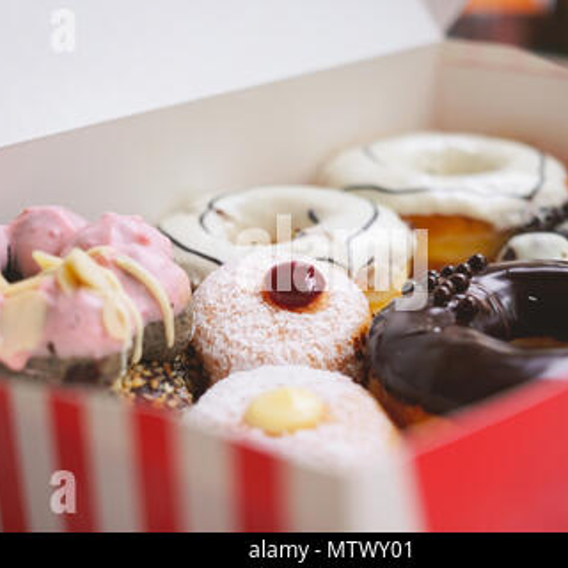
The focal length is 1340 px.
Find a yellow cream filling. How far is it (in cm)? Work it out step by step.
Pixel: (284, 410)
Edge pixels: (244, 414), (325, 407)
Span in the image = √((325 − 244)² + (414 − 407)²) = 81 px
Physical span ≈ 2.0 cm
Depth = focal length × physical span / span in the image = 1340 × 2.0 / 81 = 33.1 cm
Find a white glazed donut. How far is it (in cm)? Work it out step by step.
Pixel: (451, 176)
Edge pixels: (323, 167), (567, 185)
Span in the image = √((567 − 323)² + (185 − 167)²) = 245 px
Physical span ≈ 9.2 cm
Depth = focal length × physical span / span in the image = 1340 × 9.2 / 245 = 50.3 cm
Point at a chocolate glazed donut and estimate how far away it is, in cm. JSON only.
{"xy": [497, 331], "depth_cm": 37.9}
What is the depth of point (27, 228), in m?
0.38
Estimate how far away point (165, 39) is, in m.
0.45
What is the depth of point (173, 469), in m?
0.30
